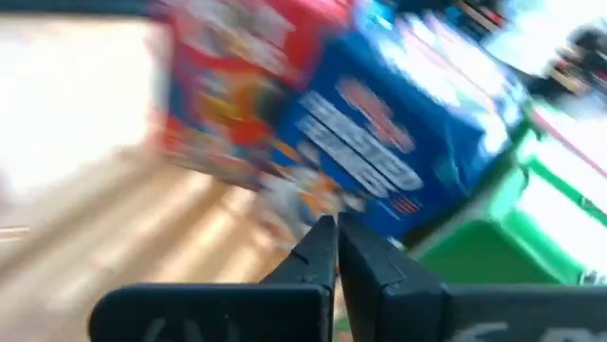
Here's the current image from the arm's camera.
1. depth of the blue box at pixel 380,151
12.1 centimetres
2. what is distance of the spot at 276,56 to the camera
12.7 centimetres
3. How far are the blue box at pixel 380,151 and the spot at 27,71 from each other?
49.0 centimetres
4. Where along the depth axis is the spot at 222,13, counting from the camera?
12.7 centimetres
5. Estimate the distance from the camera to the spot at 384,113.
11.5 centimetres
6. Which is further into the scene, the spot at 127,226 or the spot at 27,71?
The spot at 27,71
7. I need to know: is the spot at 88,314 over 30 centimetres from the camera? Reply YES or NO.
NO
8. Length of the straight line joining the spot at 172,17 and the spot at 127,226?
10.8 centimetres
